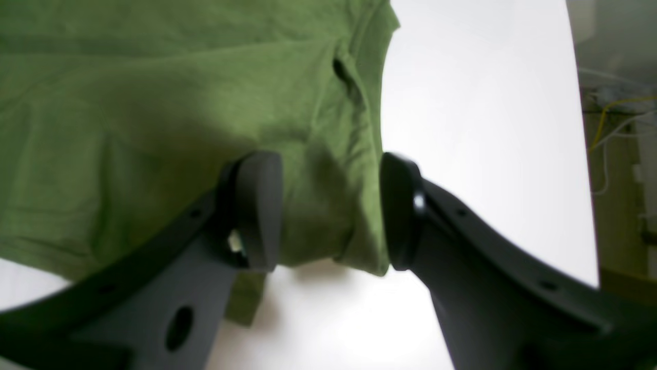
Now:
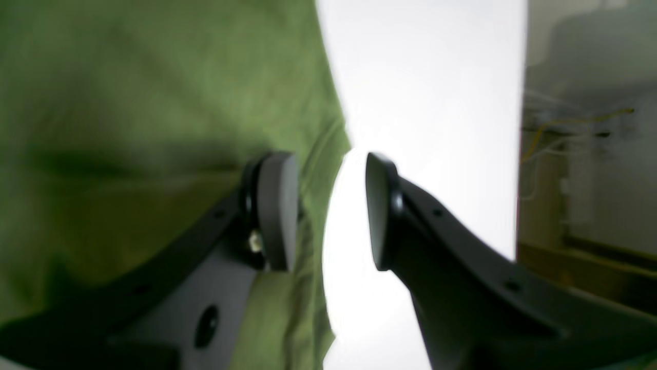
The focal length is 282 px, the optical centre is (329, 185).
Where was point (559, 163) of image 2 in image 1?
[629, 148]
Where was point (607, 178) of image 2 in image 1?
out of view
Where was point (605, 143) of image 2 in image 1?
out of view
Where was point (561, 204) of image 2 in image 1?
[638, 194]
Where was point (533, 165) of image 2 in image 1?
[596, 154]
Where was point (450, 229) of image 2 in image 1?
on the gripper
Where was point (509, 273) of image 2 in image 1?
on the gripper
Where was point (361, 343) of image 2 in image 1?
out of view
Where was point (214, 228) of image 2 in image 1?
on the gripper
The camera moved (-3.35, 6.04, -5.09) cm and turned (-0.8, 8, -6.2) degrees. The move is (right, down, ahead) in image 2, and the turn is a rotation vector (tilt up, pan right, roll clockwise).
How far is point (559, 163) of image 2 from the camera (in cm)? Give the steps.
Match in image 1: (629, 148)
Lens distortion: small
With the camera's turn undone = (629, 148) rotated by (0.8, -8, 6.2) degrees = (558, 175)
Parallax in y = 175 - 163 = 12 px
Pixels from centre = 175 - 185 = -10 px
Depth = (focal length * move down - pixels from centre * move ahead) / parallax = (282 * 6.04 - (-10) * (-5.09)) / 12 = (1703.28 - 50.9) / 12 = 1652.38 / 12 = 137.7 cm
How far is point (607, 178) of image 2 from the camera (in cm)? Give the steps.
Match in image 1: out of view, so can't triangulate
Depth by eye: about 126.5 cm
